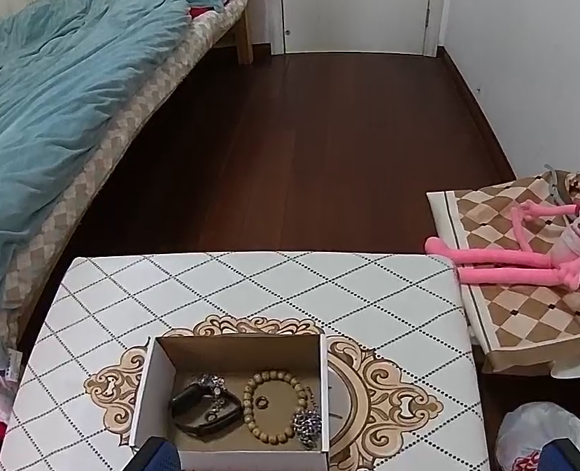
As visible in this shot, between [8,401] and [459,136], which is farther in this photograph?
[459,136]

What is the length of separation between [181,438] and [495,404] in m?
0.707

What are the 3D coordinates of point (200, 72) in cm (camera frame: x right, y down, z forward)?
(-53.0, -94.4, 232.7)

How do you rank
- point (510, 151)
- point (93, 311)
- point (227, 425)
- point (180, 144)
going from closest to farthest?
point (227, 425), point (93, 311), point (510, 151), point (180, 144)

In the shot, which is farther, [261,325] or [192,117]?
[192,117]

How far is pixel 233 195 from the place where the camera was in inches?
56.66

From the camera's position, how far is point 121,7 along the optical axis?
53.39 inches

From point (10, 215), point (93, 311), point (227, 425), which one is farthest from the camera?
point (10, 215)

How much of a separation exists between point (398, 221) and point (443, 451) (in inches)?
38.24

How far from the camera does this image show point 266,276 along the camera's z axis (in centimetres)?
56.5

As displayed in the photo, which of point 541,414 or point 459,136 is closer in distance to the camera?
point 541,414

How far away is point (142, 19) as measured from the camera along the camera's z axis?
126.0cm

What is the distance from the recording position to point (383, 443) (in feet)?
1.271

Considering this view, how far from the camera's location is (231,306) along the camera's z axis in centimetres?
53.4

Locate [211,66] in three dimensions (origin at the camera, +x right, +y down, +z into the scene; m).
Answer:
(-0.480, -1.005, 2.386)

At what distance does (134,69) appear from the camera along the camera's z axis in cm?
100.7

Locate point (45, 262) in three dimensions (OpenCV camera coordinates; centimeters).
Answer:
(-45.3, 2.8, 70.3)

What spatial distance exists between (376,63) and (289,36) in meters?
0.523

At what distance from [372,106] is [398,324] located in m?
1.551

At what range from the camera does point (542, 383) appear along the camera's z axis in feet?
2.617

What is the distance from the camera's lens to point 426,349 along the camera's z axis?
46.0 cm

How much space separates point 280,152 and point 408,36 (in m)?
1.261

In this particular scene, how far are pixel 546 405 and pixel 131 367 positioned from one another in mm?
766
